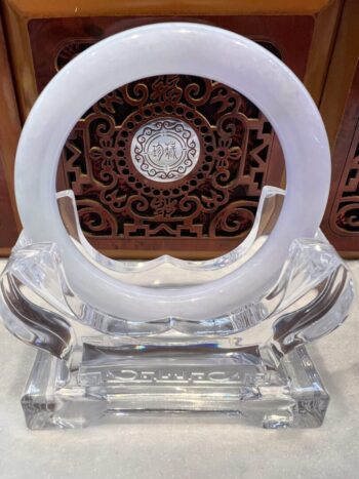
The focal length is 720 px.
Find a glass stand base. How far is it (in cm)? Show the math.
Position in the image: (175, 387)
Endpoints: (28, 387), (323, 387)
Span in the image = 323 - 28 = 295 px
Actual span ~ 7.3 cm
Depth = focal length * actual span / span in the image = 720 * 7.3 / 295 = 17.8 cm
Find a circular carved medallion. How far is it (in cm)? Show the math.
Position in the image: (165, 150)
Endpoints: (131, 156), (199, 144)
Span in the image = sqrt((199 - 131)**2 + (156 - 144)**2) = 69 px
Actual span ~ 2.1 cm
Depth = focal length * actual span / span in the image = 720 * 2.1 / 69 = 21.9 cm
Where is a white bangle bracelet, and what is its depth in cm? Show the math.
Position in the image: (175, 60)
Endpoints: (15, 189), (323, 127)
Span in the image = sqrt((323 - 15)**2 + (189 - 127)**2) = 314 px
Actual span ~ 7.4 cm
Depth = focal length * actual span / span in the image = 720 * 7.4 / 314 = 17.0 cm
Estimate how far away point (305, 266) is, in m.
0.169
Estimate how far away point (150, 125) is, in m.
0.210
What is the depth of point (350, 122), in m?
0.213
